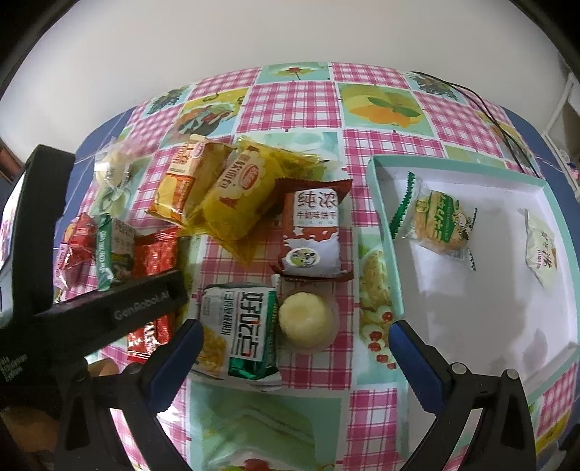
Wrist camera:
Q: distance between the spot at pixel column 291, row 396 and the white box at column 384, row 225, in inches? Number only. 5.3
Determine the additional camera distance of the white box at column 384, row 225 over the spot at pixel column 153, row 280. Use inches. Number only. 1.8
So how far is the spot at pixel column 208, row 162 from the spot at pixel column 290, row 259, in inches? Number only. 4.7
Determine whether the spot at pixel column 157, row 305 is positioned at a distance of less than 2 in from the camera. Answer yes or no. No
